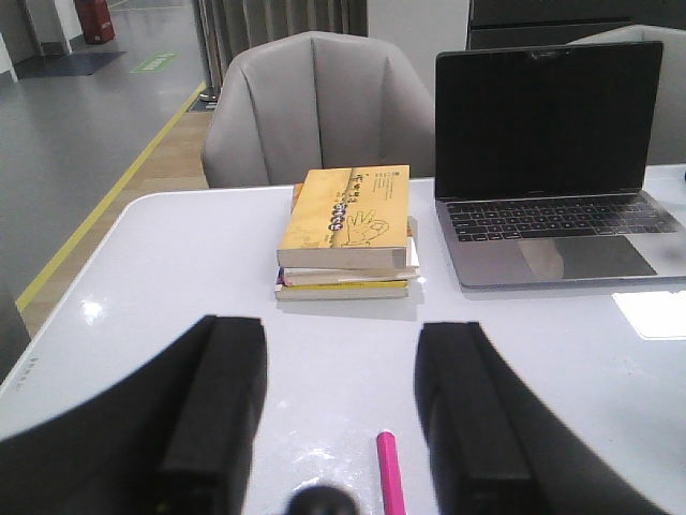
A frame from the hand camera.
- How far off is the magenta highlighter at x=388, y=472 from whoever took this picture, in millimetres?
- Maybe 400 millimetres.
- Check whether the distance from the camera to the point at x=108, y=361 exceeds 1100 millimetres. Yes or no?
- No.
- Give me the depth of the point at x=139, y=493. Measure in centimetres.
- Roughly 7.1 centimetres.
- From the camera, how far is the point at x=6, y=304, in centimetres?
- 70.4 centimetres.
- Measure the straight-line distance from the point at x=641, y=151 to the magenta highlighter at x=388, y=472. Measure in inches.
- Just about 23.7 inches.
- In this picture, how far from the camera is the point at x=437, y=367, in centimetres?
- About 9.5 centimetres.
